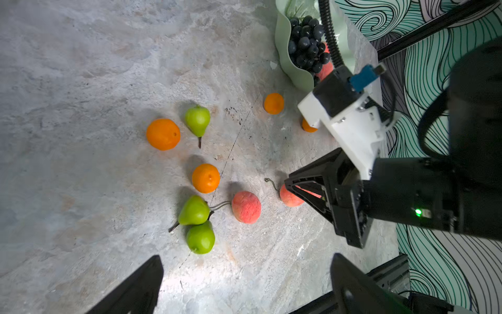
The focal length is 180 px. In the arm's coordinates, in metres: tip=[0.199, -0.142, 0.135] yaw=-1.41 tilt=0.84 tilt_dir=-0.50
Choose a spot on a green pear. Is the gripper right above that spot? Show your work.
Green pear: pixel (201, 234)
Going straight down, the gripper lands at: (180, 226)
Error right in the picture ~ 0.015 m
Error up in the picture ~ -0.006 m
Picture right, in the arm's axes = (cos(yaw), sin(yaw)) = (cos(-1.41), sin(-1.41)) = (0.160, -0.987)
Picture up, in the arm's axes = (-sin(yaw), cos(yaw)) = (0.987, 0.160)
Move = error right * picture right + error up * picture up = 0.015 * (0.160, -0.987) + (-0.006) * (0.987, 0.160) = (-0.004, -0.016) m
New position = tip + move = (0.199, -0.142) + (-0.004, -0.016) = (0.195, -0.158) m
Length of the move = sqrt((-0.004)**2 + (-0.016)**2) = 0.016 m
Lined up (within 0.02 m)? 0.016 < 0.02, so yes
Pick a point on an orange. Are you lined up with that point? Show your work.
Orange: pixel (163, 131)
Going straight down, the gripper lands at: (180, 226)
Error right in the picture ~ -0.030 m
Error up in the picture ~ 0.092 m
Picture right, in the arm's axes = (cos(yaw), sin(yaw)) = (cos(-1.41), sin(-1.41)) = (0.160, -0.987)
Picture up, in the arm's axes = (-sin(yaw), cos(yaw)) = (0.987, 0.160)
Move = error right * picture right + error up * picture up = -0.030 * (0.160, -0.987) + 0.092 * (0.987, 0.160) = (0.086, 0.044) m
New position = tip + move = (0.199, -0.142) + (0.086, 0.044) = (0.285, -0.098) m
Length of the move = sqrt(0.086**2 + 0.044**2) = 0.097 m
Lined up (within 0.02 m)? 0.097 >= 0.02, so no
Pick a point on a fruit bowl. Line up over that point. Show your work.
Fruit bowl: pixel (300, 76)
Going straight down, the gripper lands at: (180, 226)
Error right in the picture ~ 0.169 m
Error up in the picture ~ 0.213 m
Picture right, in the arm's axes = (cos(yaw), sin(yaw)) = (cos(-1.41), sin(-1.41)) = (0.160, -0.987)
Picture up, in the arm's axes = (-sin(yaw), cos(yaw)) = (0.987, 0.160)
Move = error right * picture right + error up * picture up = 0.169 * (0.160, -0.987) + 0.213 * (0.987, 0.160) = (0.237, -0.133) m
New position = tip + move = (0.199, -0.142) + (0.237, -0.133) = (0.436, -0.275) m
Length of the move = sqrt(0.237**2 + (-0.133)**2) = 0.272 m
Lined up before the move (within 0.02 m)? 0.272 >= 0.02, so no
